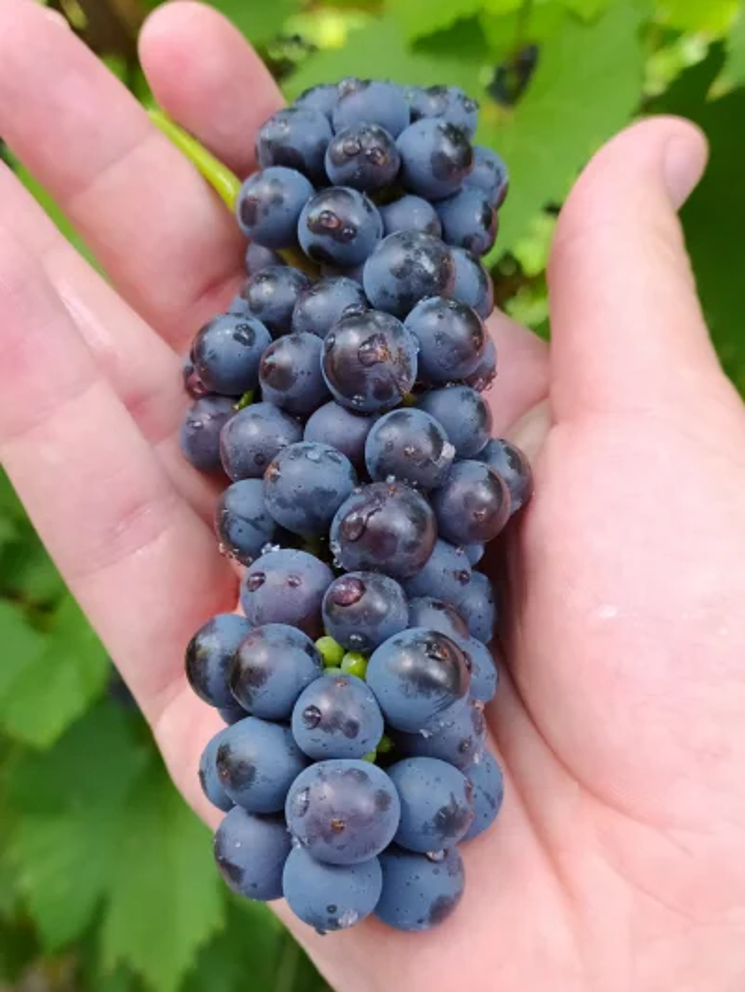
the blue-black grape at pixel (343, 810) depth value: 8.3 in
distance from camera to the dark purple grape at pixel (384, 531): 8.8 in
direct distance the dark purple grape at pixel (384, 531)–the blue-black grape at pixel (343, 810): 1.6 in
